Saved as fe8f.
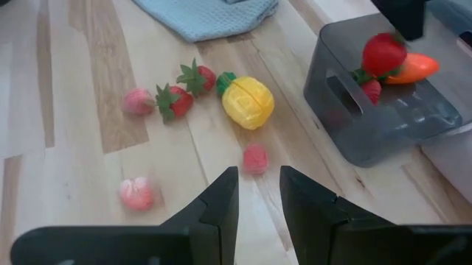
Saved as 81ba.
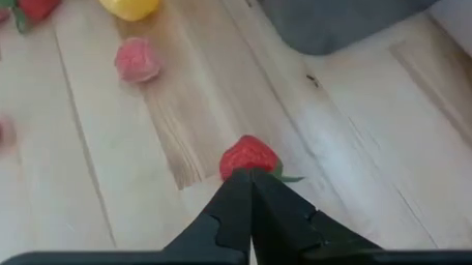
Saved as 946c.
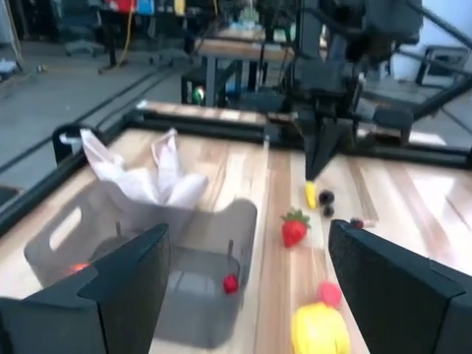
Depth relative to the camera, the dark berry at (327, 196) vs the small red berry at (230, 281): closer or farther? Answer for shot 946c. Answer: Farther.
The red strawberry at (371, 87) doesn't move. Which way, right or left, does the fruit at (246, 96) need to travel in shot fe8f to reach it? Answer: Right.
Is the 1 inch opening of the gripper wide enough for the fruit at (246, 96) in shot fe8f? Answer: Nope.
